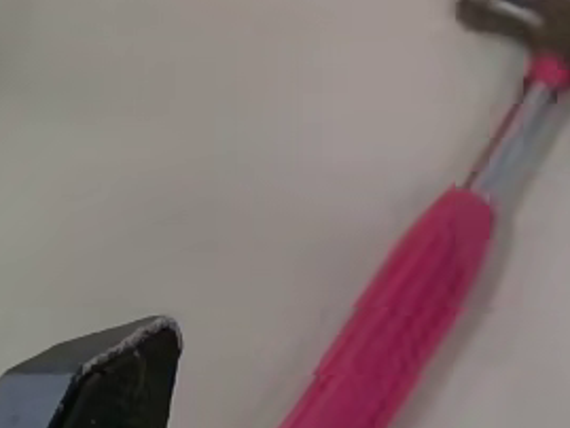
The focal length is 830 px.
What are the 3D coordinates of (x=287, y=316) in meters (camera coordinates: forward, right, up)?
(0.211, 0.000, -0.026)

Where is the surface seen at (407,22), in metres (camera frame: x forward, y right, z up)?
(0.265, 0.039, 0.060)

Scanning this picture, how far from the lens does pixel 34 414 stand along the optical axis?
0.231 feet

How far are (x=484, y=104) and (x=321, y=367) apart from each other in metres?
0.10

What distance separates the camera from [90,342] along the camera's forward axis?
9.0 cm

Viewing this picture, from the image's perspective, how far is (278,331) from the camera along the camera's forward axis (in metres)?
0.21

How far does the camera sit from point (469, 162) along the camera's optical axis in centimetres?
23.5

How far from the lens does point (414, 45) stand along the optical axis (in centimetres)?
25.9

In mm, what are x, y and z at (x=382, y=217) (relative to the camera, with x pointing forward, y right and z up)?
(226, 26, -1)

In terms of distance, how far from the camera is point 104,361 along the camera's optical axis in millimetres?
81

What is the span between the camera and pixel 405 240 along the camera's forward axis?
0.21m

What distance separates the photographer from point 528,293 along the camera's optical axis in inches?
8.30

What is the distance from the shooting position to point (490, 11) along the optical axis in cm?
25.7
